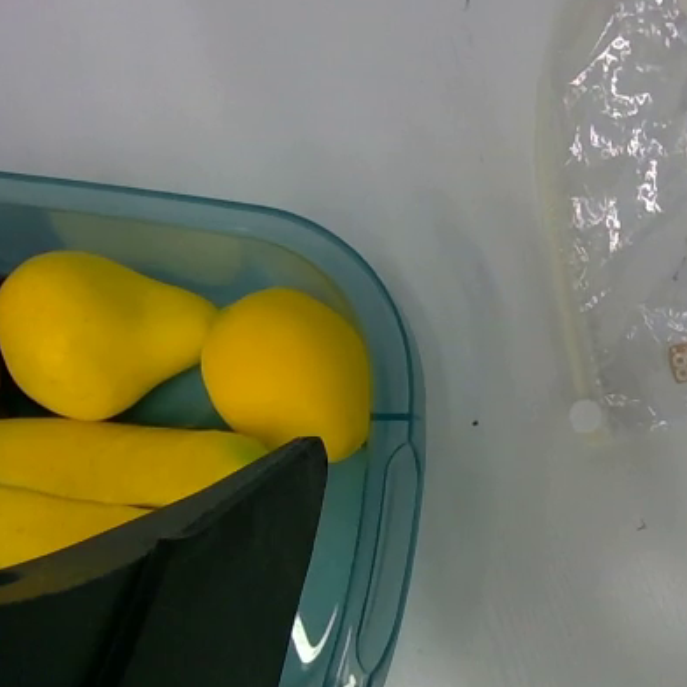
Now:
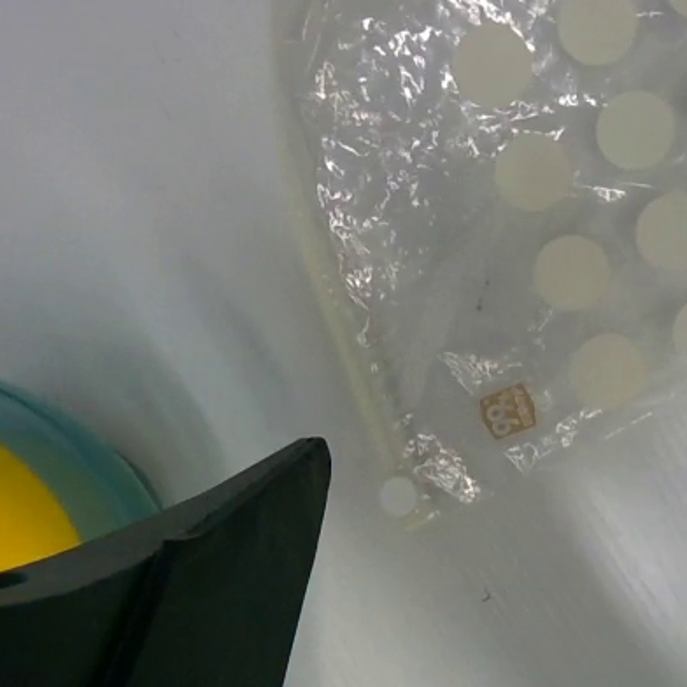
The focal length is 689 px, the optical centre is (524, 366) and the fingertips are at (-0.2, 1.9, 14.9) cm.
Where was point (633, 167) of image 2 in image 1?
out of view
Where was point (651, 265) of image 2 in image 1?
out of view
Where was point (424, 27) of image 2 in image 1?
[674, 49]
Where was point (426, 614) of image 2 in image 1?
[592, 525]
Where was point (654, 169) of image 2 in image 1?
out of view
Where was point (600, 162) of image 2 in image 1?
out of view
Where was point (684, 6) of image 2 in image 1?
out of view
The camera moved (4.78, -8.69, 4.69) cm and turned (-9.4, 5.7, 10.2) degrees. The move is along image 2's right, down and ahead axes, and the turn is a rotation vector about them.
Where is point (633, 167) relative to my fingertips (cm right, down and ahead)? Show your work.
Match in image 1: out of view, so can't triangulate
Estimated depth ~ 27.0 cm
Right of the camera = (x - centre x) * depth / focal length = (633 - 524) * 27.0 / 689 = 4.3 cm
Down from the camera = (y - centre y) * depth / focal length = (167 - 366) * 27.0 / 689 = -7.8 cm
From the fingertips = (right, down, depth) - fingertips = (4.3, -7.8, 27.0) - (-0.2, 1.9, 14.9) = (4.5, -9.7, 12.1) cm
Between the fingers? no
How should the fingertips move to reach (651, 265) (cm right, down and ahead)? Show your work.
Match in image 1: out of view, so can't triangulate
Estimated depth ~ 27.7 cm
Right of the camera = (x - centre x) * depth / focal length = (651 - 524) * 27.7 / 689 = 5.1 cm
Down from the camera = (y - centre y) * depth / focal length = (265 - 366) * 27.7 / 689 = -4.1 cm
From the fingertips = (right, down, depth) - fingertips = (5.1, -4.1, 27.7) - (-0.2, 1.9, 14.9) = (5.3, -6.0, 12.8) cm
Between the fingers? no
